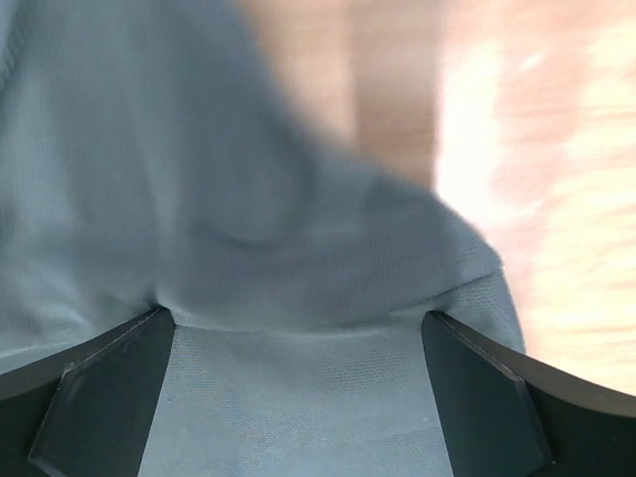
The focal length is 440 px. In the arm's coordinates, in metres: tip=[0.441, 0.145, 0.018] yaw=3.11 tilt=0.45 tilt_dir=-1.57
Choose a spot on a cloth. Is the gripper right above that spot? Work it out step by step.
Cloth: at (133, 170)
Where the gripper would land: (294, 320)
Gap right in the image ≈ -0.047 m
Gap up in the image ≈ 0.051 m
Image right, in the arm's axes = (cos(yaw), sin(yaw)) = (cos(3.11), sin(3.11)) = (-1.000, 0.032)
Image up, in the arm's axes = (-sin(yaw), cos(yaw)) = (-0.032, -1.000)
Move = gap right × image right + gap up × image up = -0.047 × (-1.000, 0.032) + 0.051 × (-0.032, -1.000) = (0.045, -0.053) m
Goal = tip + move = (0.441, 0.145) + (0.045, -0.053) = (0.486, 0.092) m
Length of the move = √(0.045² + (-0.053)²) = 0.070 m
Lined up (within 0.02 m)? 0.070 ≥ 0.02, so no
